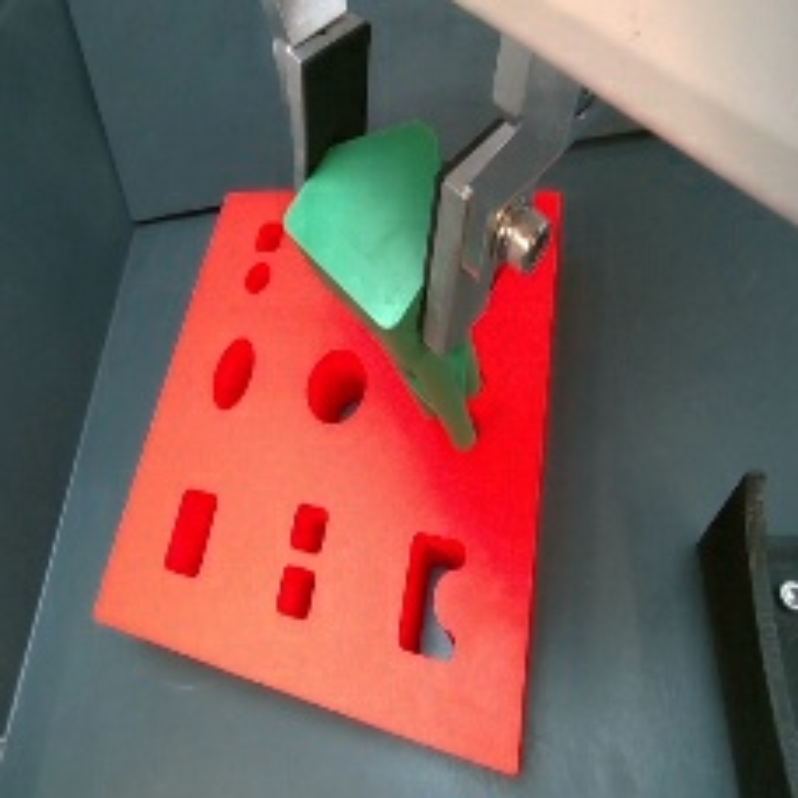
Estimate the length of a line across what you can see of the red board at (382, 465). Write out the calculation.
True size: about 22.7 cm
Edges: (163, 398), (538, 513)
Size in pixels = sqrt((538 - 163)^2 + (513 - 398)^2) = 392 px
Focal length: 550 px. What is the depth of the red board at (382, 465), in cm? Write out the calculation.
Distance from the camera = focal length * true size / size in pixels = 550 * 22.7 / 392 = 31.8 cm
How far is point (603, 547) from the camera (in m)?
0.29
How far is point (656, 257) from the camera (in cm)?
33.8
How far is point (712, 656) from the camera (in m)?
0.26
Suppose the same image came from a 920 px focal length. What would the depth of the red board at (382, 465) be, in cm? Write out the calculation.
Distance from the camera = focal length * true size / size in pixels = 920 * 22.7 / 392 = 53.3 cm
